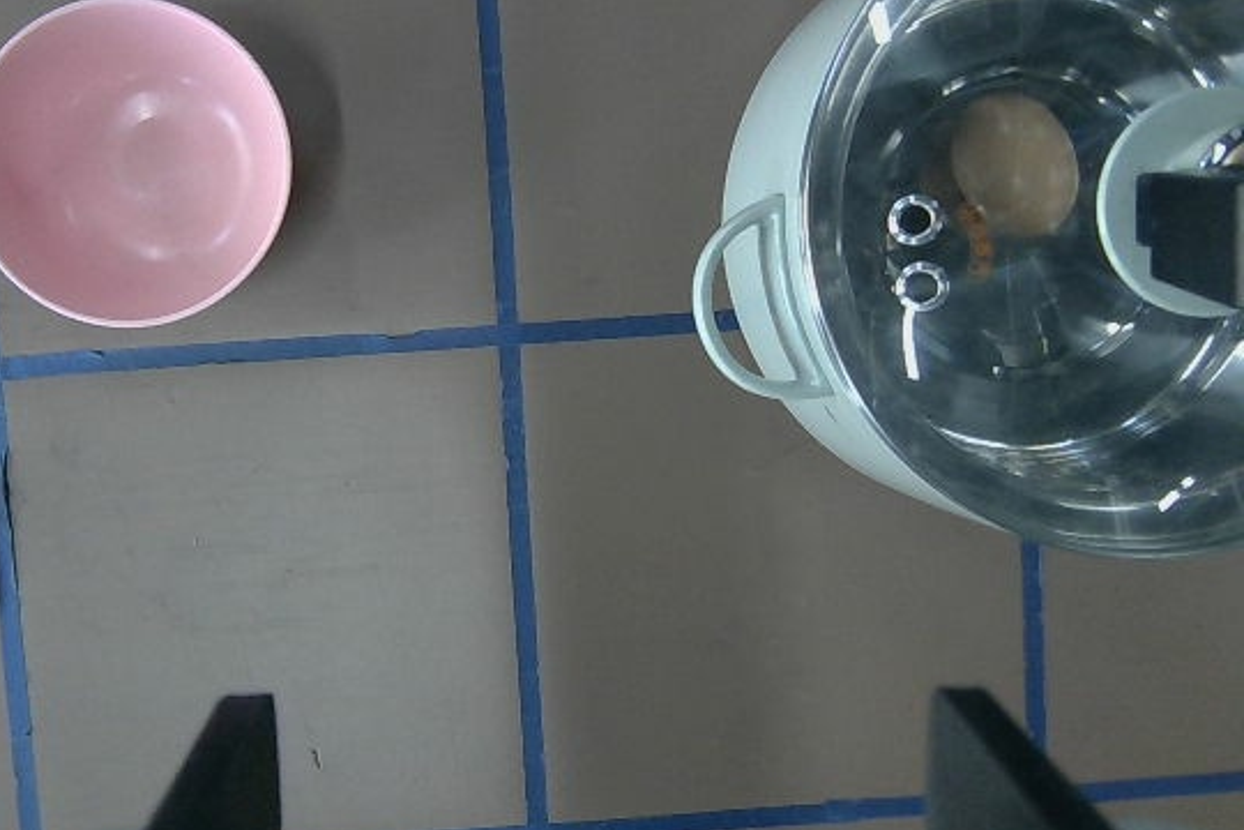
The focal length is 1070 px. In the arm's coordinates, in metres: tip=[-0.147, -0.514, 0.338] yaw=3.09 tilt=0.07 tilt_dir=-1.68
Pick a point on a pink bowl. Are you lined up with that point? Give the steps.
Pink bowl: at (125, 151)
Where the gripper would land: (538, 428)
Gap right in the picture ≈ -0.186 m
Gap up in the picture ≈ 0.128 m
Picture right, in the arm's axes = (cos(yaw), sin(yaw)) = (cos(3.09), sin(3.09)) = (-0.999, 0.052)
Picture up, in the arm's axes = (-sin(yaw), cos(yaw)) = (-0.052, -0.999)
Move = gap right * picture right + gap up * picture up = -0.186 * (-0.999, 0.052) + 0.128 * (-0.052, -0.999) = (0.179, -0.138) m
Goal = tip + move = (-0.147, -0.514) + (0.179, -0.138) = (0.032, -0.652) m
Length of the move = sqrt(0.179^2 + (-0.138)^2) = 0.226 m
Lined up (within 0.02 m)? 0.226 >= 0.02, so no
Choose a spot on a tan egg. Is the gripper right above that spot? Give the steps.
Tan egg: at (1017, 169)
Where the gripper would land: (538, 428)
Gap right in the picture ≈ 0.186 m
Gap up in the picture ≈ 0.110 m
Picture right, in the arm's axes = (cos(yaw), sin(yaw)) = (cos(3.09), sin(3.09)) = (-0.999, 0.052)
Picture up, in the arm's axes = (-sin(yaw), cos(yaw)) = (-0.052, -0.999)
Move = gap right * picture right + gap up * picture up = 0.186 * (-0.999, 0.052) + 0.110 * (-0.052, -0.999) = (-0.192, -0.100) m
Goal = tip + move = (-0.147, -0.514) + (-0.192, -0.100) = (-0.339, -0.614) m
Length of the move = sqrt((-0.192)^2 + (-0.100)^2) = 0.216 m
Lined up (within 0.02 m)? 0.216 >= 0.02, so no
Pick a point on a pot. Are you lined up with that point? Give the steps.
Pot: at (980, 247)
Where the gripper would land: (538, 428)
Gap right in the picture ≈ 0.180 m
Gap up in the picture ≈ 0.079 m
Picture right, in the arm's axes = (cos(yaw), sin(yaw)) = (cos(3.09), sin(3.09)) = (-0.999, 0.052)
Picture up, in the arm's axes = (-sin(yaw), cos(yaw)) = (-0.052, -0.999)
Move = gap right * picture right + gap up * picture up = 0.180 * (-0.999, 0.052) + 0.079 * (-0.052, -0.999) = (-0.184, -0.070) m
Goal = tip + move = (-0.147, -0.514) + (-0.184, -0.070) = (-0.331, -0.584) m
Length of the move = sqrt((-0.184)^2 + (-0.070)^2) = 0.197 m
Lined up (within 0.02 m)? 0.197 >= 0.02, so no
